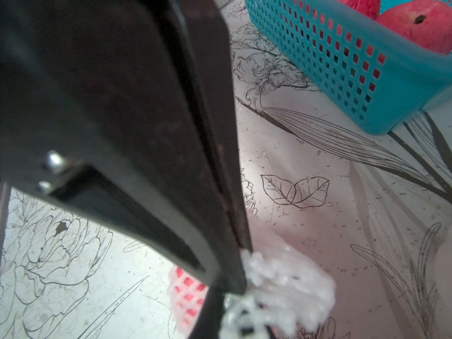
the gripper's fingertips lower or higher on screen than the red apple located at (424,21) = Lower.
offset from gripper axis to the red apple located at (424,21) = Right: 161 mm / up: 118 mm.
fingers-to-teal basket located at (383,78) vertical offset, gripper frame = Up: 79 mm.
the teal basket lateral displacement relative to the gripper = Right: 110 mm.
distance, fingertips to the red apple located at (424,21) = 239 mm.
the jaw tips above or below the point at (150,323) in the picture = Above.
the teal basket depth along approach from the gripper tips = 89 mm.
